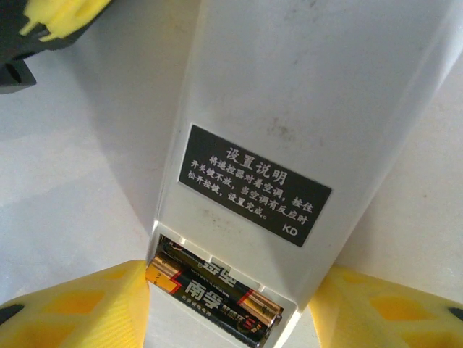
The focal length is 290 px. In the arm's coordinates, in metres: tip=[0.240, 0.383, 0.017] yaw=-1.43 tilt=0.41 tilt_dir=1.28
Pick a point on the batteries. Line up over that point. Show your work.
Batteries: at (216, 297)
Going straight down, the gripper lands at: (234, 275)
Error right in the picture: about -0.001 m
Error up in the picture: about 0.002 m
Picture right, in the arm's axes = (cos(yaw), sin(yaw)) = (cos(-1.43), sin(-1.43)) = (0.140, -0.990)
Picture up, in the arm's axes = (-sin(yaw), cos(yaw)) = (0.990, 0.140)
Move = error right * picture right + error up * picture up = -0.001 * (0.140, -0.990) + 0.002 * (0.990, 0.140) = (0.002, 0.001) m
Goal = tip + move = (0.240, 0.383) + (0.002, 0.001) = (0.242, 0.384) m
Length of the move = sqrt(0.002^2 + 0.001^2) = 0.002 m
Already lined up (within 0.02 m)? 0.002 < 0.02, so yes
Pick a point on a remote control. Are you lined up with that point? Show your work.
Remote control: at (289, 108)
Going straight down, the gripper lands at: (234, 275)
Error right in the picture: about 0.017 m
Error up in the picture: about 0.056 m
Picture right, in the arm's axes = (cos(yaw), sin(yaw)) = (cos(-1.43), sin(-1.43)) = (0.140, -0.990)
Picture up, in the arm's axes = (-sin(yaw), cos(yaw)) = (0.990, 0.140)
Move = error right * picture right + error up * picture up = 0.017 * (0.140, -0.990) + 0.056 * (0.990, 0.140) = (0.058, -0.009) m
Goal = tip + move = (0.240, 0.383) + (0.058, -0.009) = (0.298, 0.374) m
Length of the move = sqrt(0.058^2 + (-0.009)^2) = 0.059 m
Lined up (within 0.02 m)? 0.059 >= 0.02, so no
